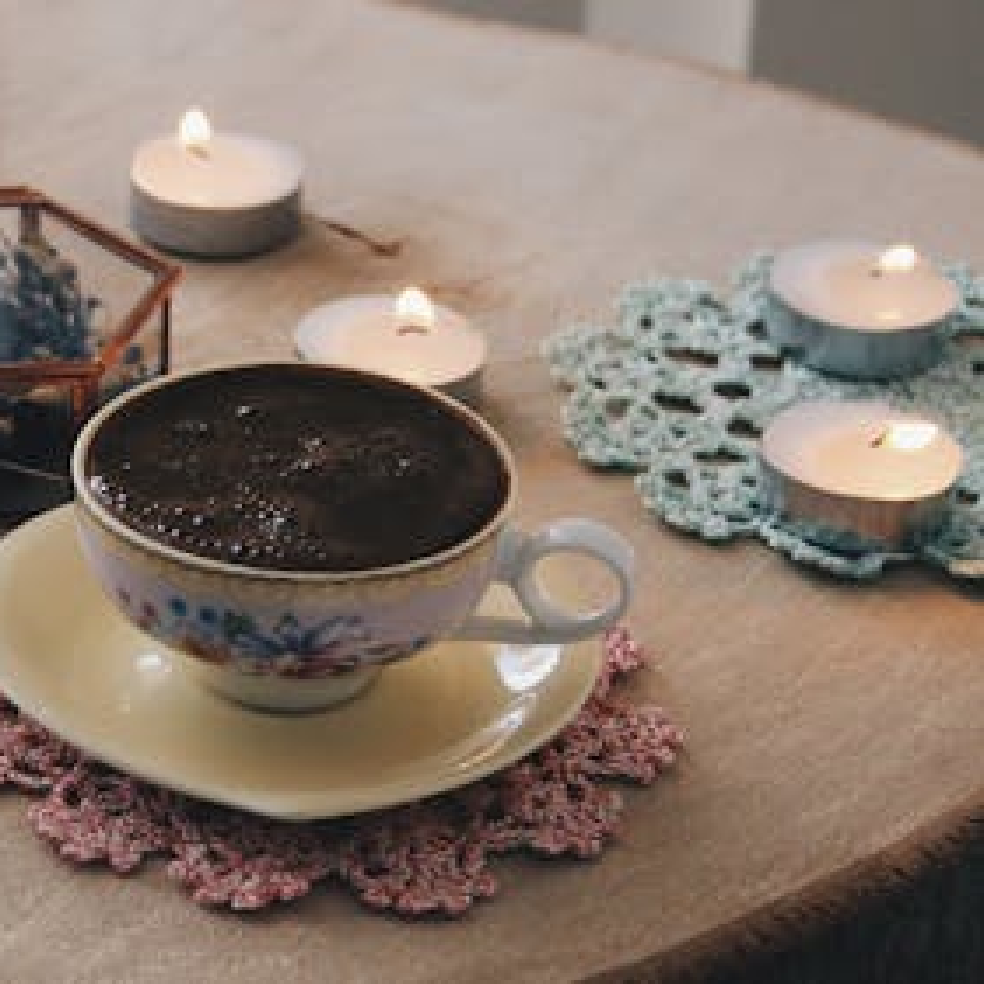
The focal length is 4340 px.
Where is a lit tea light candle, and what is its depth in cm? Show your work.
Pixel: (859, 474)
Edges: (761, 456), (950, 488)
Apparent size = sqrt((950 - 761)**2 + (488 - 456)**2) = 192 px
Actual size ~ 3.7 cm
Depth = focal length * actual size / apparent size = 4340 * 3.7 / 192 = 83.6 cm
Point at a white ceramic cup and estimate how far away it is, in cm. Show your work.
Pixel: (337, 611)
Edges: (99, 583), (625, 590)
Apparent size = sqrt((625 - 99)**2 + (590 - 583)**2) = 526 px
Actual size ~ 9.0 cm
Depth = focal length * actual size / apparent size = 4340 * 9.0 / 526 = 74.3 cm
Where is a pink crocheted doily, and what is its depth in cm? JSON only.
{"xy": [341, 849], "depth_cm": 75.1}
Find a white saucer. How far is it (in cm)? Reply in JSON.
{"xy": [243, 744], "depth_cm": 76.9}
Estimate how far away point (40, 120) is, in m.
1.019
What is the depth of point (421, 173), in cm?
99.5
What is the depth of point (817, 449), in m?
0.854
